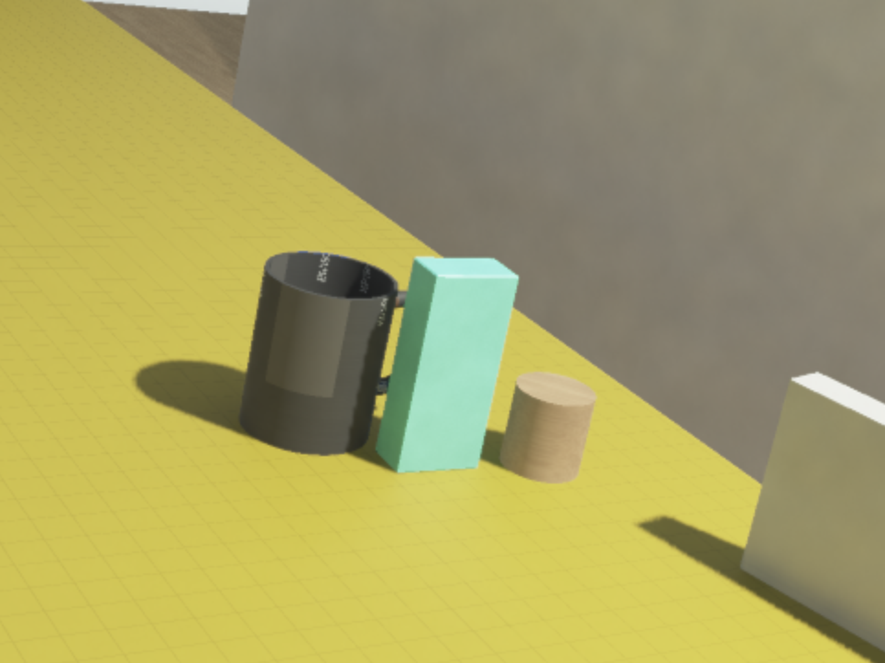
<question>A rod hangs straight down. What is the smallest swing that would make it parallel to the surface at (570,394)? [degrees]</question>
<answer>90°</answer>
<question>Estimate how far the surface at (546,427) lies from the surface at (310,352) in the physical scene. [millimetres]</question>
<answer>135mm</answer>
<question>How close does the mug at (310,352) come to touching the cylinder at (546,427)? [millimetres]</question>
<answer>56mm</answer>
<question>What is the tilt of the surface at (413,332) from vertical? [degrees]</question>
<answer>0°</answer>
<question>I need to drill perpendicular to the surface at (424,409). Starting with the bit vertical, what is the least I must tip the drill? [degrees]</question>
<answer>90°</answer>
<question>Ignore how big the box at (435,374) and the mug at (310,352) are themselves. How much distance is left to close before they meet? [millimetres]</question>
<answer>7mm</answer>
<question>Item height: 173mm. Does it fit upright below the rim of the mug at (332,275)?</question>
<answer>No</answer>
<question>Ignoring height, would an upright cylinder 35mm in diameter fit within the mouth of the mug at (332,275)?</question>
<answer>Yes</answer>
